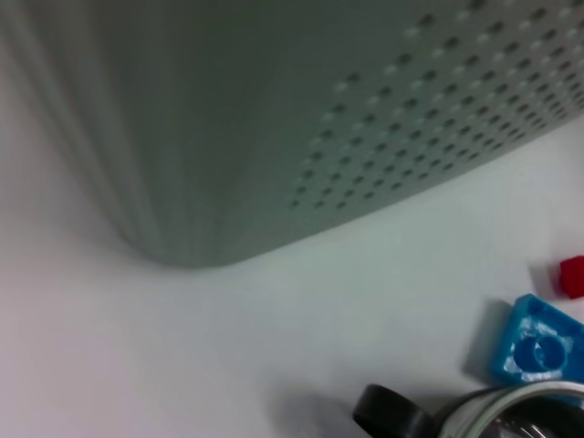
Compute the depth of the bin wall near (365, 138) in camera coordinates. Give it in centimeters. 13
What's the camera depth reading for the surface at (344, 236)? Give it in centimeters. 21
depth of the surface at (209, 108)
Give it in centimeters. 9
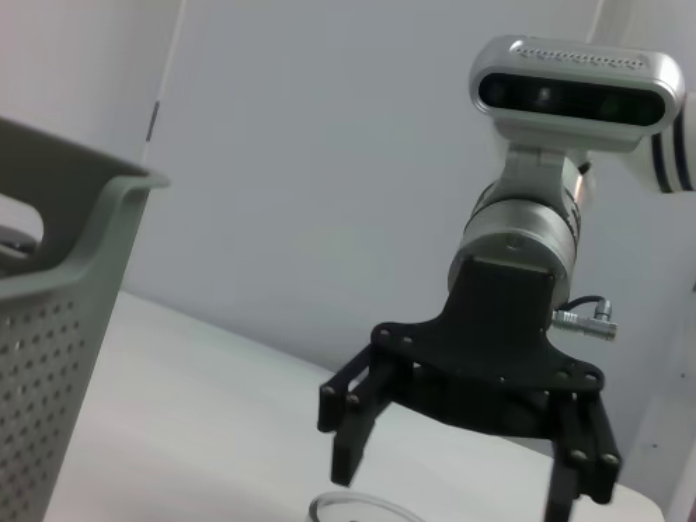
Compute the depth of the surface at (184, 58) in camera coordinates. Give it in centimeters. 88
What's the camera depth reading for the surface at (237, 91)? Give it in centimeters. 87
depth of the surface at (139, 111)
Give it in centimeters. 87
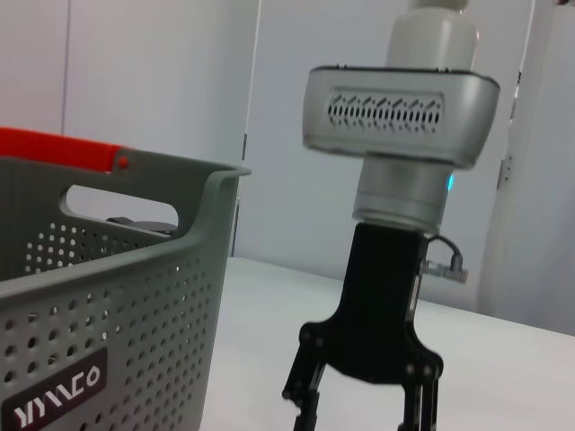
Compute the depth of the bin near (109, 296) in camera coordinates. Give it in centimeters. 25
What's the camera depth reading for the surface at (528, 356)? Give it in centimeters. 63
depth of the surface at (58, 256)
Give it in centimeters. 46
